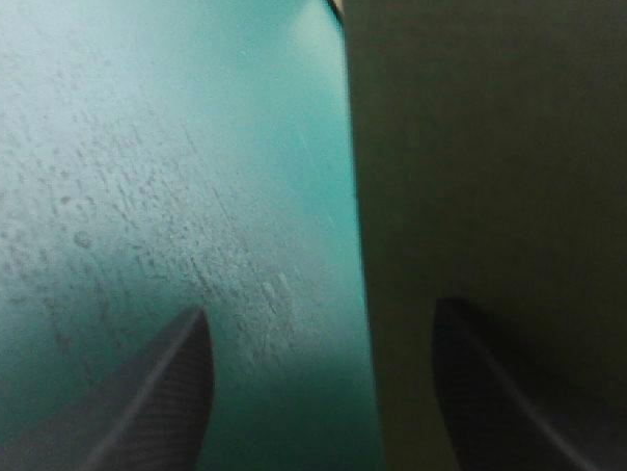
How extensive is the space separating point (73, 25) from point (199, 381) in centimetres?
29.8

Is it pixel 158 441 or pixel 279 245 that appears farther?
pixel 279 245

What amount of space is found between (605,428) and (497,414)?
1.8 centimetres

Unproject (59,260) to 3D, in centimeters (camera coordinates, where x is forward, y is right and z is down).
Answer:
(25.7, -12.5, 1.2)

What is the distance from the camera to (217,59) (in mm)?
442

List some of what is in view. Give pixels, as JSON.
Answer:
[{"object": "brown wall", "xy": [507, 149]}]

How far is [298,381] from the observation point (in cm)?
36.3

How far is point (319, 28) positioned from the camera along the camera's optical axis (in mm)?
673

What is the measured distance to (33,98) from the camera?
0.924 feet

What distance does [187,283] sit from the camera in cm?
32.0

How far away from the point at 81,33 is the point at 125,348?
20.3cm

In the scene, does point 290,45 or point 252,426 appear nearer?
point 252,426

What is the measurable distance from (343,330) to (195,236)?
6.24 inches

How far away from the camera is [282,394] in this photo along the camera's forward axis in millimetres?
345

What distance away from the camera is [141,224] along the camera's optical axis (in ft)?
1.008

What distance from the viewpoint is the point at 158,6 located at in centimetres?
40.1

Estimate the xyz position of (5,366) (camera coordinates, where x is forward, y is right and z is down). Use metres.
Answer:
(0.222, -0.129, 0.055)

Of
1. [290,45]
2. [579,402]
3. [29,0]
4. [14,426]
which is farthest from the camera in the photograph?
[290,45]
